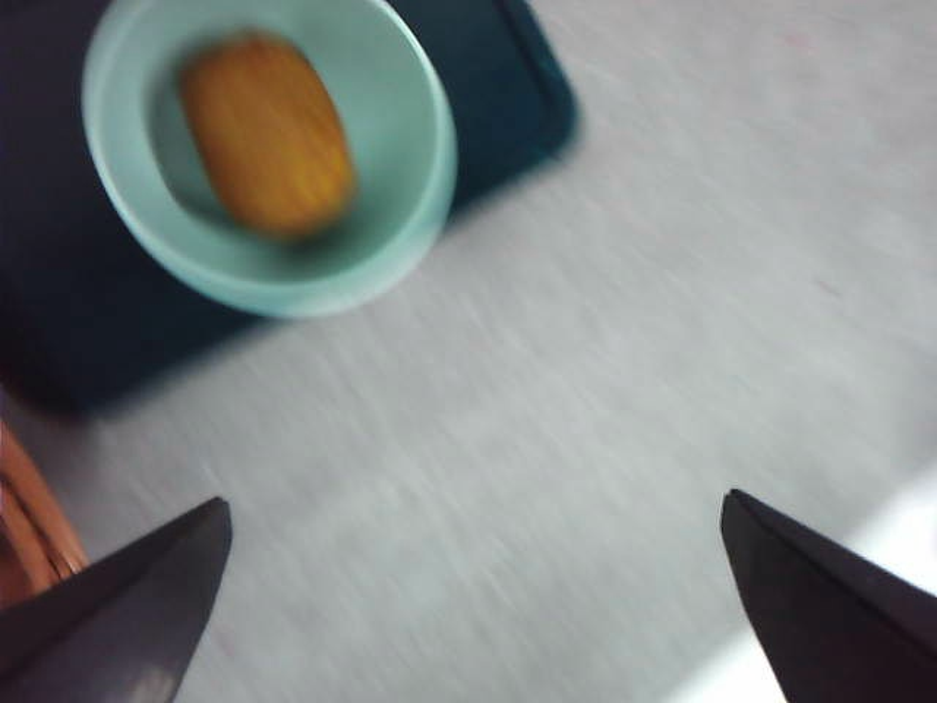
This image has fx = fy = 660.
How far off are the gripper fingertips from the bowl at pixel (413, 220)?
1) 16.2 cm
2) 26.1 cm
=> 1
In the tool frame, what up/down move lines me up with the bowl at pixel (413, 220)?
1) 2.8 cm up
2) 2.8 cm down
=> 1
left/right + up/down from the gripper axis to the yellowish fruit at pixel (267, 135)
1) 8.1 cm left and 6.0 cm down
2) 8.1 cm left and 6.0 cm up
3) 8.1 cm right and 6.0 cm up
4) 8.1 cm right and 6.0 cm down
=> 2
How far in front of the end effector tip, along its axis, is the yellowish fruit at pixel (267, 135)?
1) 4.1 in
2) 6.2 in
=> 2
